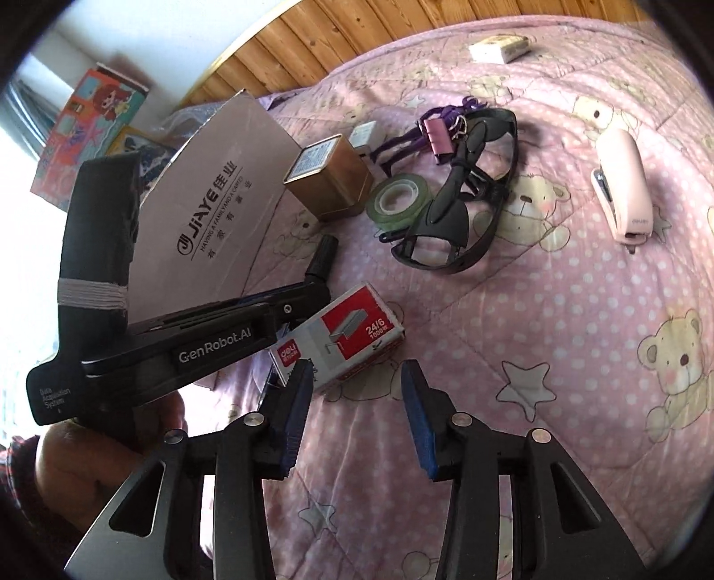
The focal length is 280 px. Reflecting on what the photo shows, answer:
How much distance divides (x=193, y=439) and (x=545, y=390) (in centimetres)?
13.8

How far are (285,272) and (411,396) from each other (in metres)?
0.158

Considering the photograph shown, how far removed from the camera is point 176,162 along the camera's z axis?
0.186m

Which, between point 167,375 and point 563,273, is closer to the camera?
point 167,375

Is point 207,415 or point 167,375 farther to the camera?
point 207,415

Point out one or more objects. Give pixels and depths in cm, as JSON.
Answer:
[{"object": "staples", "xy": [344, 335], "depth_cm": 14.1}]

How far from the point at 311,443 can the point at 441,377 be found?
0.083 m

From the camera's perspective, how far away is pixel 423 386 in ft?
0.313

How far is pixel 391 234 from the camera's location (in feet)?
0.551

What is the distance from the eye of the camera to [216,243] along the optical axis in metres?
0.237

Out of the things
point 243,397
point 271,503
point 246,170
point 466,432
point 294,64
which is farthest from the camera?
point 294,64

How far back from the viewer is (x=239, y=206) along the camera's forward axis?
9.86 inches

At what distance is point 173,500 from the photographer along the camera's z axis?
42 mm

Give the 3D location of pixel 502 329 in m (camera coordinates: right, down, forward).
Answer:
(0.070, 0.016, 0.116)

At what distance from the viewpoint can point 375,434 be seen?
126 millimetres

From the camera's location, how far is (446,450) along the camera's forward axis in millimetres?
69

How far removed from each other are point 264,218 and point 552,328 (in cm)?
27.5

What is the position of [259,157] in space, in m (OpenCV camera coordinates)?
(-0.100, -0.148, 0.256)
